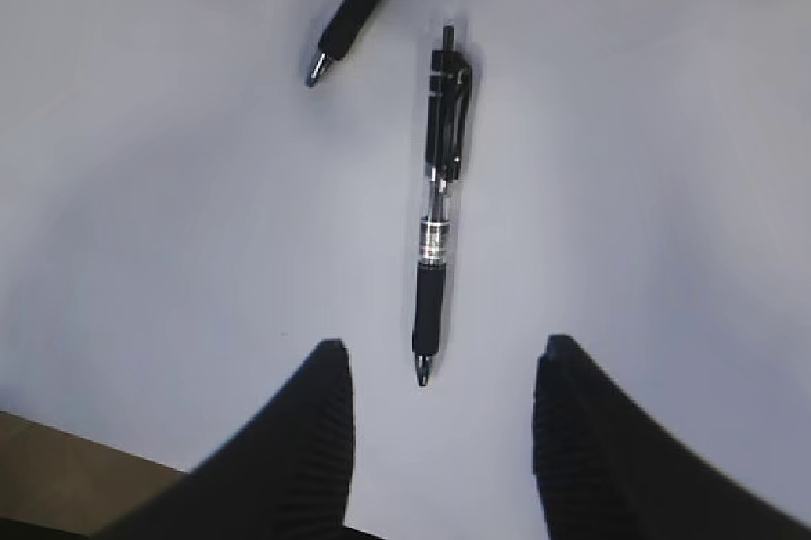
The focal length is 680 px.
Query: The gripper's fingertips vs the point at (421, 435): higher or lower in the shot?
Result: Higher
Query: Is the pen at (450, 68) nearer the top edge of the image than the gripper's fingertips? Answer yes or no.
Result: Yes
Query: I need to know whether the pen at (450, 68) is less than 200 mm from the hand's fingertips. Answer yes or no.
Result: Yes
